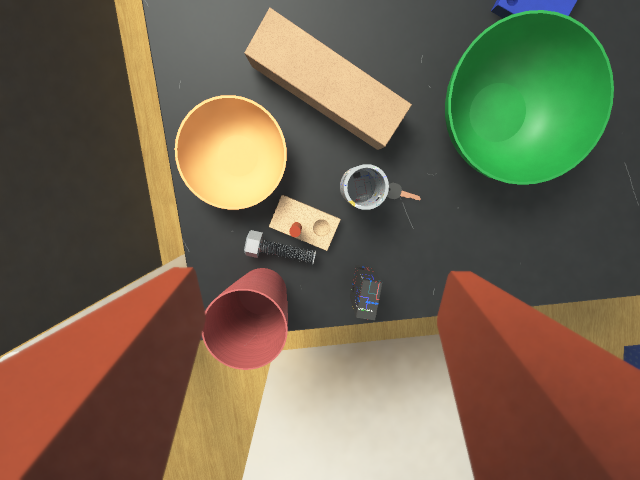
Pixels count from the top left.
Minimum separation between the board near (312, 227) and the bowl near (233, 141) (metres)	0.02 m
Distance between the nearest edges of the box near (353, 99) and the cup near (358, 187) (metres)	0.03 m
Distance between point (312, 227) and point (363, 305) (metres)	0.13 m
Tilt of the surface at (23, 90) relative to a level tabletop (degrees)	90°
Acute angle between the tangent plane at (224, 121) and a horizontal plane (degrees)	40°
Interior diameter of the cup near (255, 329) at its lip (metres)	0.09 m
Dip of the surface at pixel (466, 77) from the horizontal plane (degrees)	47°
